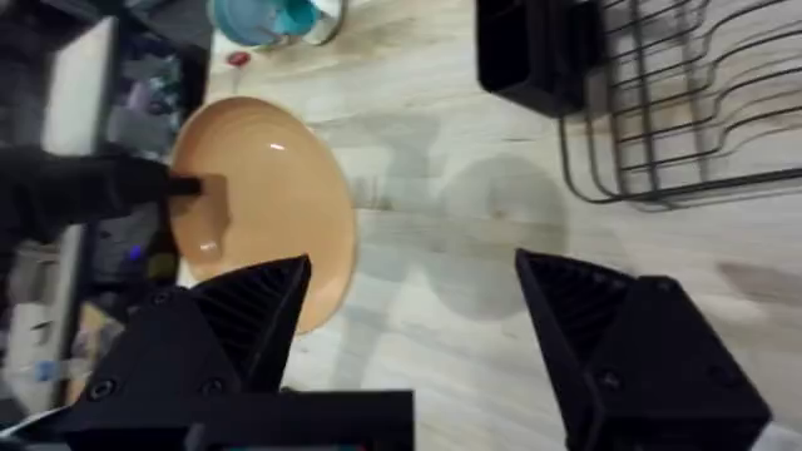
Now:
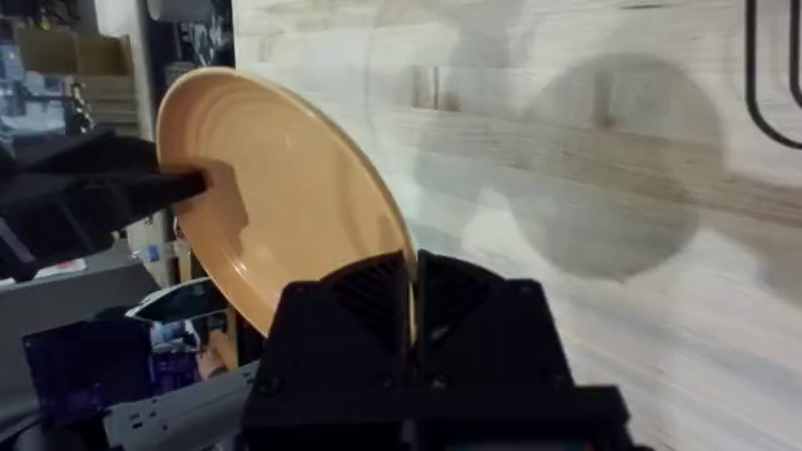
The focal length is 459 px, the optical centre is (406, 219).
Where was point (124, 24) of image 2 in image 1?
[74, 144]
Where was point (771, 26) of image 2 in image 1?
[589, 153]
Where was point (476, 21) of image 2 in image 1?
[407, 146]
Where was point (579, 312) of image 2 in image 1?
[483, 368]
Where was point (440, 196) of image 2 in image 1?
[372, 279]
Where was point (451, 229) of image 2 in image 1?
[378, 308]
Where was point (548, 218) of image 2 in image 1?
[458, 290]
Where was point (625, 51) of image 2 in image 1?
[508, 167]
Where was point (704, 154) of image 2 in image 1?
[560, 233]
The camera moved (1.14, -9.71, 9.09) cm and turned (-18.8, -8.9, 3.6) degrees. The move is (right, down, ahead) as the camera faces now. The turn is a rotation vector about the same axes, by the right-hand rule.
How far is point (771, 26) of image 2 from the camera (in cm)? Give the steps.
In image 1: (589, 153)
Lens distortion: small
Corrected for the turn = (589, 153) rotated by (18.8, 8.9, -3.6) degrees = (697, -46)
Shift in x = 697 - 771 = -74 px
Pixels from centre = 697 - 406 = 291 px
Depth = (focal length * move right - pixels from centre * move ahead) / shift = (459 * 1.14 - 291 * 9.09) / (-74) = (523.26 - 2645.19) / (-74) = -2121.93 / (-74) = 28.7 cm
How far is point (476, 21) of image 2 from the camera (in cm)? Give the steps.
In image 1: (407, 146)
Lens distortion: small
Corrected for the turn = (407, 146) rotated by (18.8, 8.9, -3.6) degrees = (473, -28)
Shift in y = -28 - 21 = -49 px
Pixels from centre = -28 - 219 = -247 px
Depth = (focal length * move down - pixels from centre * move ahead) / shift = (459 * (-9.71) - (-247) * 9.09) / (-49) = (-4456.89 - (-2245.23)) / (-49) = -2211.66 / (-49) = 45.1 cm
